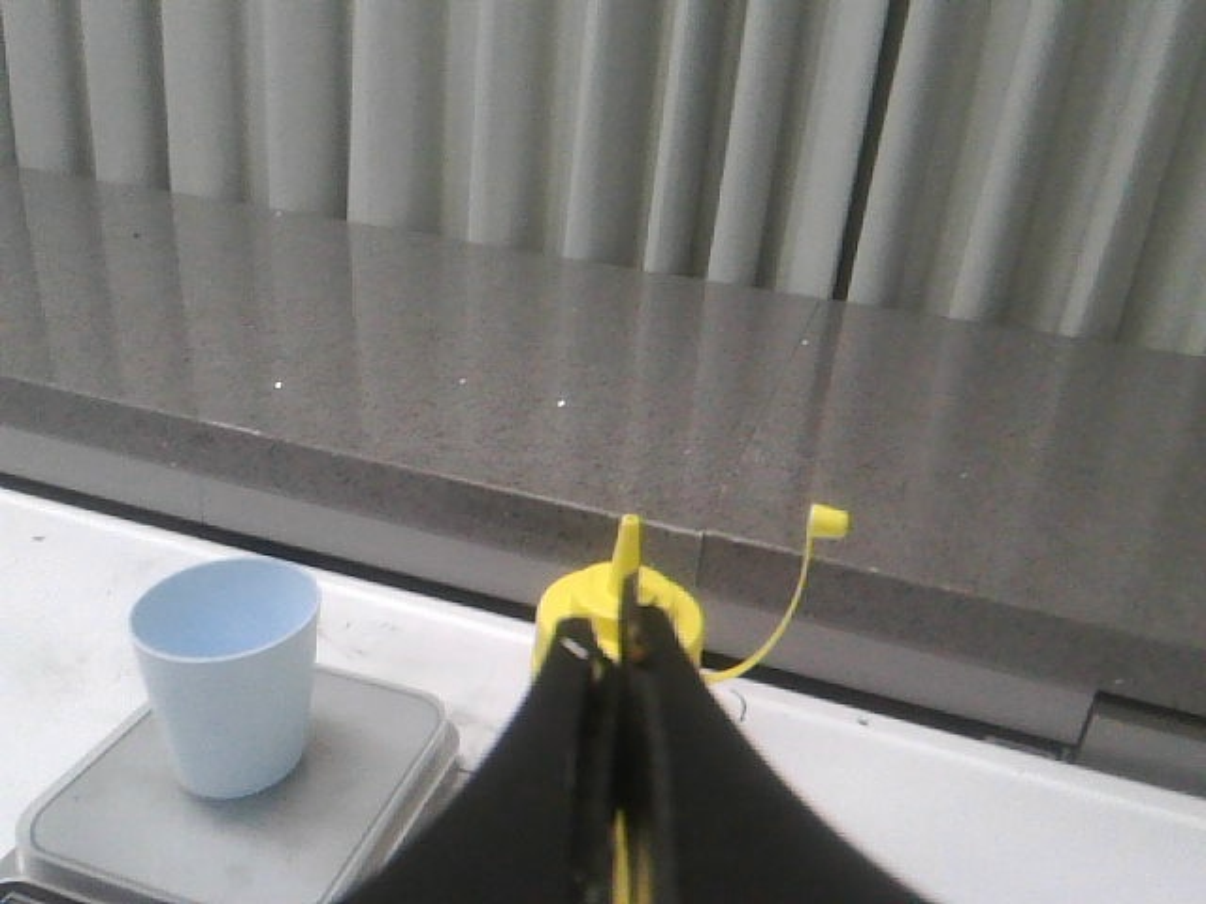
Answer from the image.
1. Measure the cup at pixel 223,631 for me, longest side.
101 mm.
